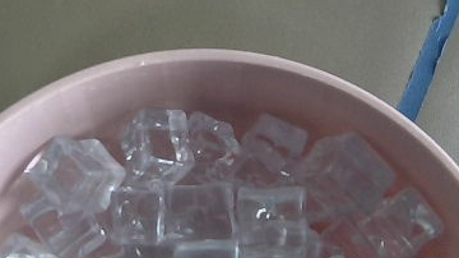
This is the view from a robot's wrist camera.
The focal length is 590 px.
Q: Hey, can you tell me if the ice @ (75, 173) is wider than 1.4 centimetres? Format: JSON
A: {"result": true}
Q: Give the horizontal direction the ice has to move in to be centred in the image. Format: JSON
A: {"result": "right"}
